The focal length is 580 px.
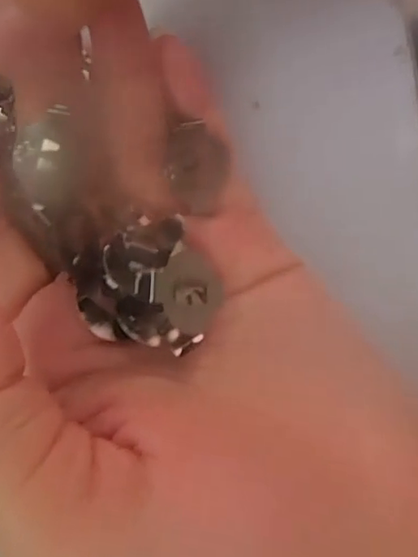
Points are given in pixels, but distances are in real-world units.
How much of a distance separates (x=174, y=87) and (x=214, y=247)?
3.9 centimetres

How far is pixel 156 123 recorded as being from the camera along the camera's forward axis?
5.14 inches

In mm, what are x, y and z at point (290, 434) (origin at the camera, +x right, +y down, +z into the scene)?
(14, 27, 116)

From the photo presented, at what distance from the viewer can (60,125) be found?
12.3 centimetres

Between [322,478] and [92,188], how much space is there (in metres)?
0.071

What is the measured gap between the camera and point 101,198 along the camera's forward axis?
0.419ft

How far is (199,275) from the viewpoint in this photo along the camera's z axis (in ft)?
0.426

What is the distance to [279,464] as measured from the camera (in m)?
0.109

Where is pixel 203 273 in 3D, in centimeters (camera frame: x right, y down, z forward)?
(-0.2, -0.2, 13.1)

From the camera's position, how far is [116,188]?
0.129m

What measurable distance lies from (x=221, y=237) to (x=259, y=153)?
9.3 centimetres

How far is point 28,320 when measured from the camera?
0.388 feet

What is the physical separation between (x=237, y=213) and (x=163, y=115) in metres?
0.030

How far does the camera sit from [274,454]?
4.34 inches

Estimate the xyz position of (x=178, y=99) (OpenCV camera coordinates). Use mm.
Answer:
(-7, -43, 132)

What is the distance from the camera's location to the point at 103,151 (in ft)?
0.417

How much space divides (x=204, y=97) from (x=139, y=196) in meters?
0.029
